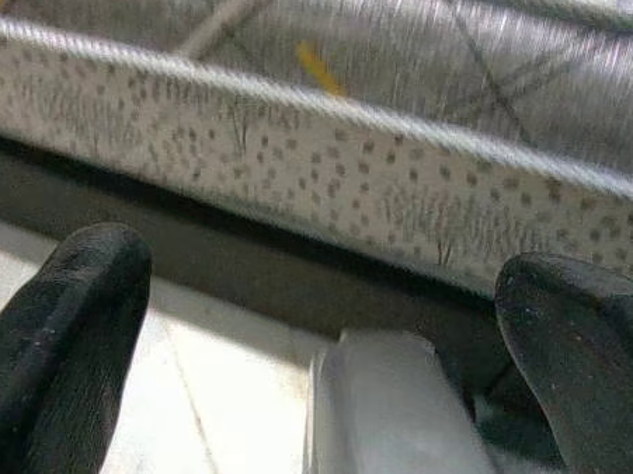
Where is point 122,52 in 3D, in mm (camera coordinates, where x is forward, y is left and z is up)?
(336, 117, 111)

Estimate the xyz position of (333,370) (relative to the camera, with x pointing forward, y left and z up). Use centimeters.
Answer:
(24.9, -0.7, -5.8)

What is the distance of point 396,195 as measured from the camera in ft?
1.106

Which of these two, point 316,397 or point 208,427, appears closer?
point 316,397

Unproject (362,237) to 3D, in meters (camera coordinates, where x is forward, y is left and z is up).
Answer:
(0.396, -0.031, -0.001)

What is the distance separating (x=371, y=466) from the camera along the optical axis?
177mm

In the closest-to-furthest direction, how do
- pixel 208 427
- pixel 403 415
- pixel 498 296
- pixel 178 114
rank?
pixel 498 296, pixel 403 415, pixel 178 114, pixel 208 427

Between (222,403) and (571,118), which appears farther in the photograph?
(222,403)

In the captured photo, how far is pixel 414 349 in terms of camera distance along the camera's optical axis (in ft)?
0.845

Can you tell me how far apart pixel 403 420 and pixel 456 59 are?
0.523 ft

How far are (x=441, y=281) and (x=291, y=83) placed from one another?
187 millimetres

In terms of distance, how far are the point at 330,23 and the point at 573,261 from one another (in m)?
0.219

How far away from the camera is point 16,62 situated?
385 mm

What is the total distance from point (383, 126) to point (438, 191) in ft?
0.171

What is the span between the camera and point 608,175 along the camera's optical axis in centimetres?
26.1

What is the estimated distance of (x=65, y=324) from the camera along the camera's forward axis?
0.212 feet

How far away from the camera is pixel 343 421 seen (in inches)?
8.09

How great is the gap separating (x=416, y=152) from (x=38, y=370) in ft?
0.856

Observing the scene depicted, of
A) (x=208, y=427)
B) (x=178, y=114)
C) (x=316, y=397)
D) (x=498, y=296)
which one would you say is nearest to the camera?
(x=498, y=296)

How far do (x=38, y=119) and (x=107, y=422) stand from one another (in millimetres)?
424

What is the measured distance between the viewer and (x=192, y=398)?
21.85 inches

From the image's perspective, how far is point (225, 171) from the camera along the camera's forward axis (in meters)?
0.397

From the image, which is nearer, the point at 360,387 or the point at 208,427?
the point at 360,387
